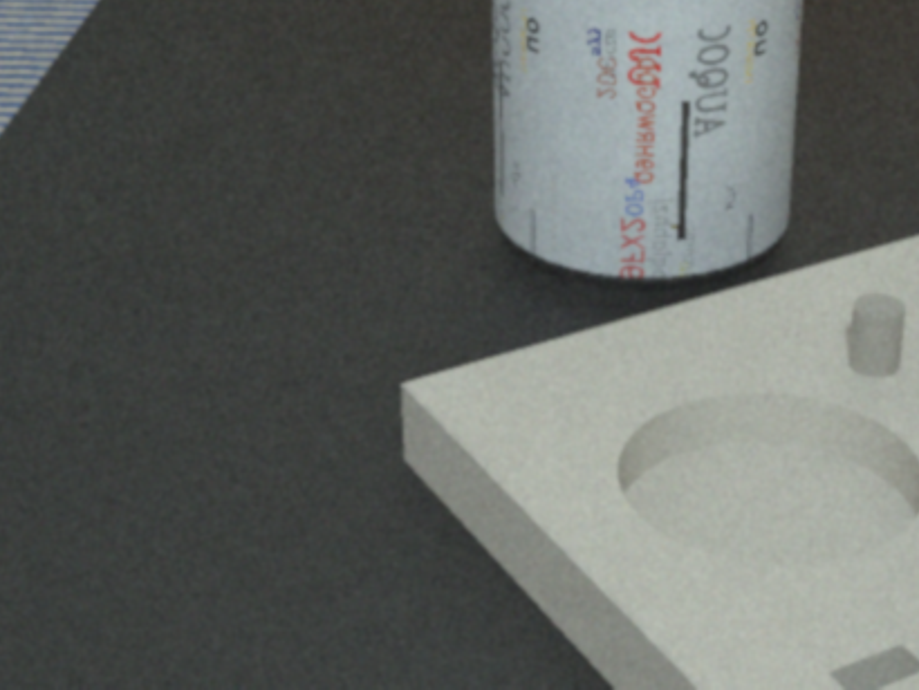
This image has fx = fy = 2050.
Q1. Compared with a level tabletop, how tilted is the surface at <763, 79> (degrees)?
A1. 90

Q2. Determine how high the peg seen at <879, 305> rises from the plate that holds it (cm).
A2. 1

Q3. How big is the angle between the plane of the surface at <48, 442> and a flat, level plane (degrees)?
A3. 0

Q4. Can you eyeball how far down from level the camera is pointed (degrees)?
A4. 30

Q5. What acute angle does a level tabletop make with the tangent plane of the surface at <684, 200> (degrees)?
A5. 90

